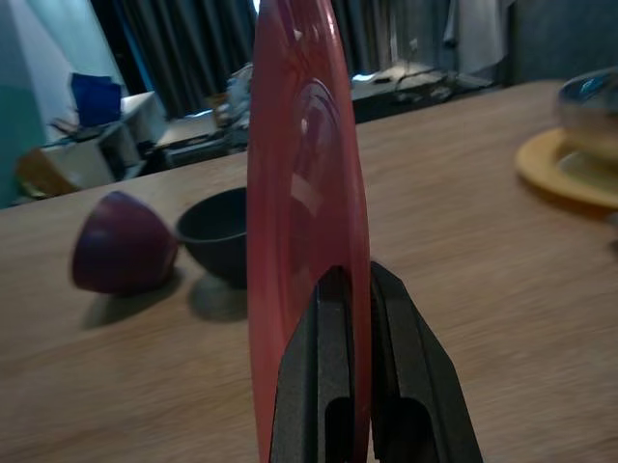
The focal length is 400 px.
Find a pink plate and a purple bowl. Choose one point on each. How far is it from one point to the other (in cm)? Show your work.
Pink plate: pixel (291, 178), depth ≈ 16.9 cm
Purple bowl: pixel (126, 251), depth ≈ 30.7 cm
Difference across the image ≈ 14.0 cm
Depth difference = 30.7 - 16.9 = 13.8 cm
Distance = √(difference across the image² + depth difference²) = √(14.0² + 13.8²) = 19.7 cm
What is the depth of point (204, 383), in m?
0.23
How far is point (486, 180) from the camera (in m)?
0.39
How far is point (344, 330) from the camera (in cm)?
7.5
